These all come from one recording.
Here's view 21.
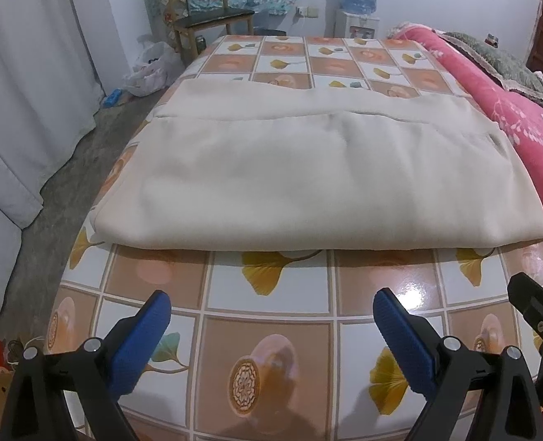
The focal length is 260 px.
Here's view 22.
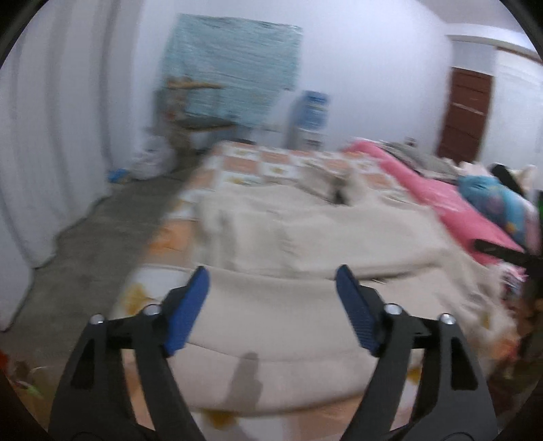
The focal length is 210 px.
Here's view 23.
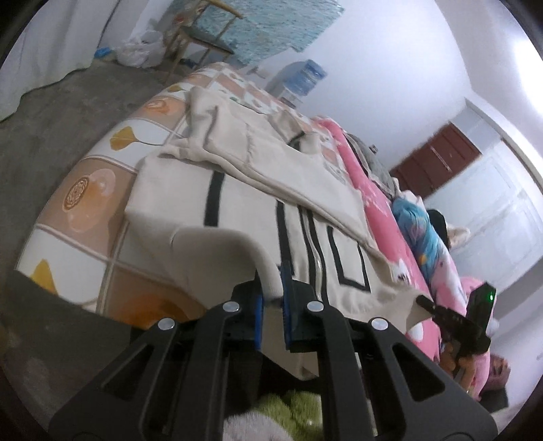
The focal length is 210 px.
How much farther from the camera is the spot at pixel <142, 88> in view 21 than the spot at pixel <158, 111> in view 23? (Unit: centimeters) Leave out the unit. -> 100.1
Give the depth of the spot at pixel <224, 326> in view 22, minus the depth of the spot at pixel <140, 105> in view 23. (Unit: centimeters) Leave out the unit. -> -68.9
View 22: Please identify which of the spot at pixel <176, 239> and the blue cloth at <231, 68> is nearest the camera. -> spot at pixel <176, 239>
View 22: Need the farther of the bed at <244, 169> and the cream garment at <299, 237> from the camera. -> bed
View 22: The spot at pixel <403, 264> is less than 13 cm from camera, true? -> no
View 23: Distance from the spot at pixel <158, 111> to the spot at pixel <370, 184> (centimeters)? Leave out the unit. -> 80.1
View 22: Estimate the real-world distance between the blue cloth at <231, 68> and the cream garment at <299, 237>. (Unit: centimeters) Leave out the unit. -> 196.5
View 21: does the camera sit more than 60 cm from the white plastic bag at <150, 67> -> yes
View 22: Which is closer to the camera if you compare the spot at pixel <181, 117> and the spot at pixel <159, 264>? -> spot at pixel <159, 264>
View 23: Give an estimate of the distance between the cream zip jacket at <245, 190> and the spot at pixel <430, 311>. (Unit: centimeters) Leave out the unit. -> 37.0
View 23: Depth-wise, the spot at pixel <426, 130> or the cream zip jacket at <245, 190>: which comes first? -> cream zip jacket at <245, 190>
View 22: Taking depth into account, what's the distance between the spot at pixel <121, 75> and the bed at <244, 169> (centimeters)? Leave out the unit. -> 148.4
